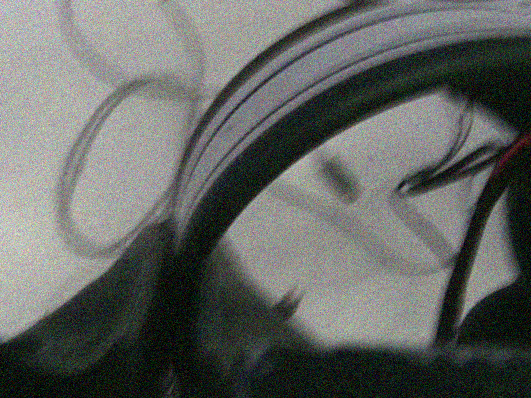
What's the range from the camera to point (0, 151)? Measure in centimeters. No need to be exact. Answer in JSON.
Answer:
{"estimate_cm": 45}
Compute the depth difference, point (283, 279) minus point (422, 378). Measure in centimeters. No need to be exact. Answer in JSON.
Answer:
{"estimate_cm": 50}
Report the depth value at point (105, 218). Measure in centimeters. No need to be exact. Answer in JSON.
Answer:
{"estimate_cm": 48}
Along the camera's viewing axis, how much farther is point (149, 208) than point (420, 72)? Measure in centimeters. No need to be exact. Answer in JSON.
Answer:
{"estimate_cm": 40}
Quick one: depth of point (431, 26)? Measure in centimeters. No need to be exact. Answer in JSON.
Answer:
{"estimate_cm": 11}
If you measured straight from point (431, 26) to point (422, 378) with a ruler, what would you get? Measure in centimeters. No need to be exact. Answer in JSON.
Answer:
{"estimate_cm": 9}
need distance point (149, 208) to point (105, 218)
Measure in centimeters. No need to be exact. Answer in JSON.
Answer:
{"estimate_cm": 4}
